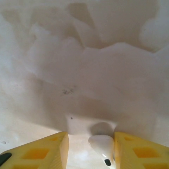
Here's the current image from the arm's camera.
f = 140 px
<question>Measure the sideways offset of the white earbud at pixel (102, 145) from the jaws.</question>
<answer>8 mm to the right.</answer>
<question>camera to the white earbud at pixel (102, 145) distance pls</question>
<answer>91 mm.</answer>
